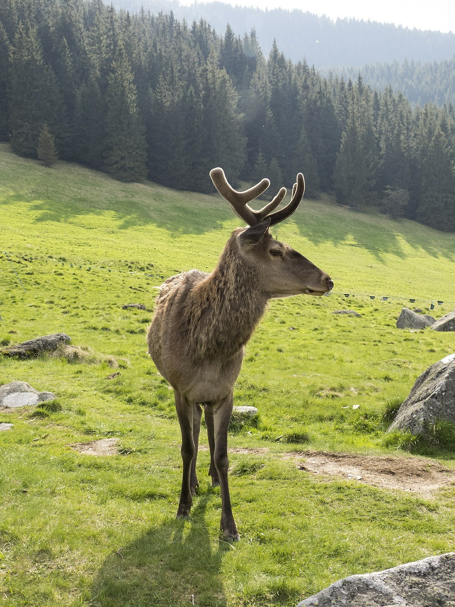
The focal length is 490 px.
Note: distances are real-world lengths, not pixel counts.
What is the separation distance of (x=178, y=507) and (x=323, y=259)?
43.2 meters

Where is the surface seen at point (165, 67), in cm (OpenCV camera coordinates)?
(-999, -3808, 7906)

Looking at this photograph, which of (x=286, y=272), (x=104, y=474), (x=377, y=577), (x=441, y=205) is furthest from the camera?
(x=441, y=205)

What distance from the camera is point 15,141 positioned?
61.5 metres

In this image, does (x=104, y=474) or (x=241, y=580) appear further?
(x=104, y=474)

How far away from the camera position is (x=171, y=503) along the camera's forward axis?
7016 mm

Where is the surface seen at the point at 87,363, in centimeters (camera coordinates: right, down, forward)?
(-421, 181, 1470)

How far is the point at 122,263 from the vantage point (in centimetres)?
3319

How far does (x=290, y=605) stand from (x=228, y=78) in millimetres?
82163

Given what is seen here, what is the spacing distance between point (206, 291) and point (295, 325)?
17033 millimetres

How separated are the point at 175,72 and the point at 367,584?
80987 mm

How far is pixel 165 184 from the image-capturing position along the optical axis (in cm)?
6981

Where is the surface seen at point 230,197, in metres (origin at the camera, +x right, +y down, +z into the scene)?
(0.03, -1.40, 6.49)

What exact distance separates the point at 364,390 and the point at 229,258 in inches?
338

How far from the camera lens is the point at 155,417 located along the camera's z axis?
37.5ft

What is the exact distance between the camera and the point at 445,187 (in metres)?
79.2

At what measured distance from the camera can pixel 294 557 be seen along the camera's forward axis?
547 cm

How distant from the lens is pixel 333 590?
3645 millimetres

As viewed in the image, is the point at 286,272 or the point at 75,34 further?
the point at 75,34

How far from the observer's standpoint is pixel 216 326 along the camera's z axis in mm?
6348

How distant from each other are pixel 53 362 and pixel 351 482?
9927mm

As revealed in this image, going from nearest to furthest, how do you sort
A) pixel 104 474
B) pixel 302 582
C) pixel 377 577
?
pixel 377 577, pixel 302 582, pixel 104 474

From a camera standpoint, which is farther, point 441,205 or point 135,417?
point 441,205
